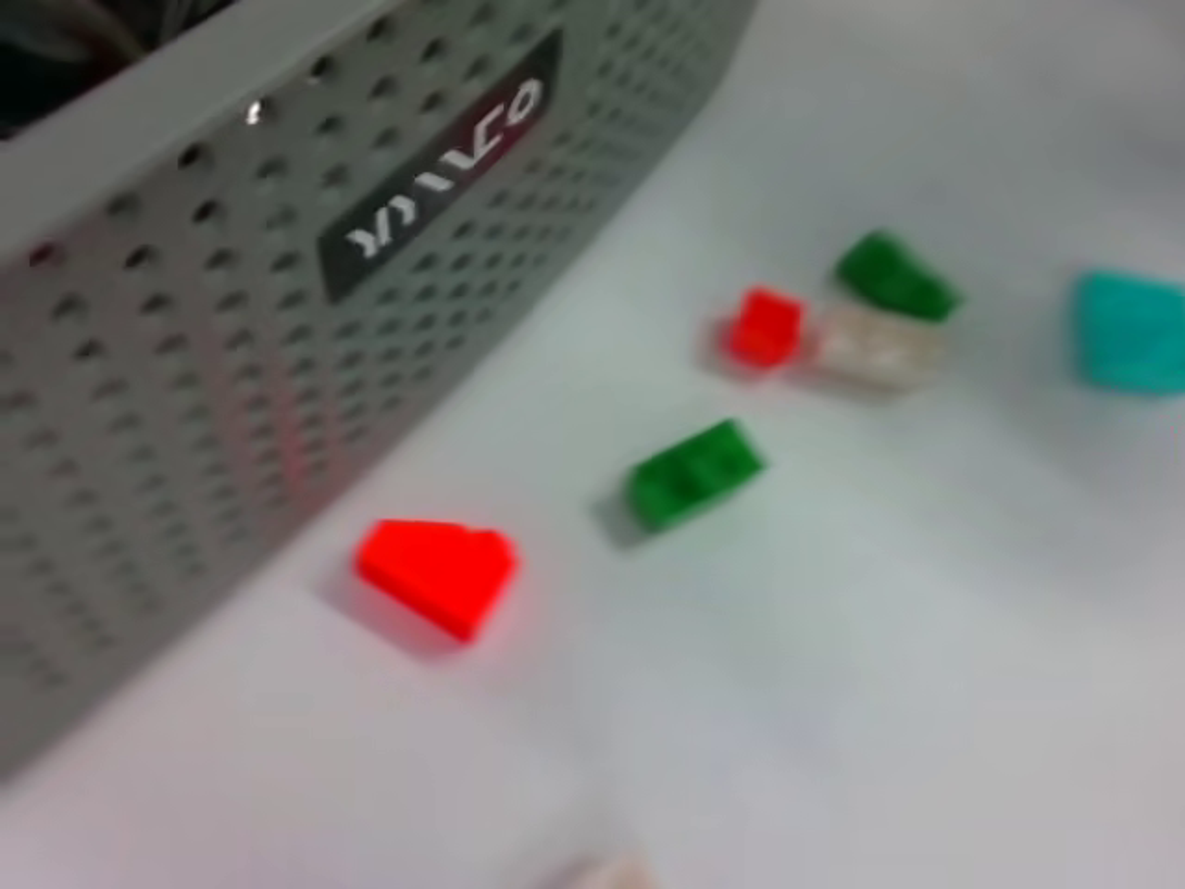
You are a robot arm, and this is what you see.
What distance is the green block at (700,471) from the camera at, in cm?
Approx. 27.4 centimeters
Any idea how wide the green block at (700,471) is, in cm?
Approx. 1.6 centimeters
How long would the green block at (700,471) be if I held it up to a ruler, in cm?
Approx. 3.4 centimeters
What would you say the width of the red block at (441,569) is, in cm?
Approx. 2.1 centimeters
